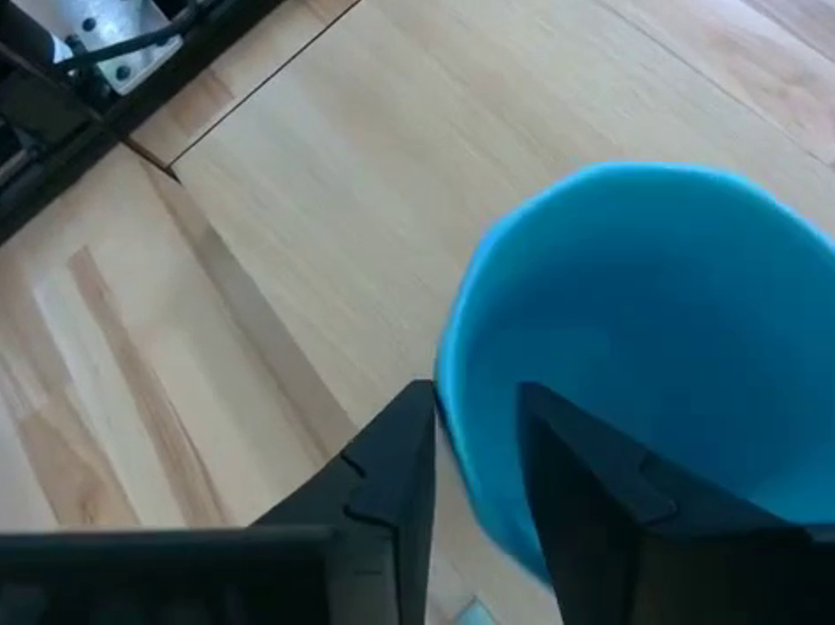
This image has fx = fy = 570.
Q: Is the light blue mug within a radius of 0.07 m around the gripper fingertips? Reply YES or NO.
A: YES
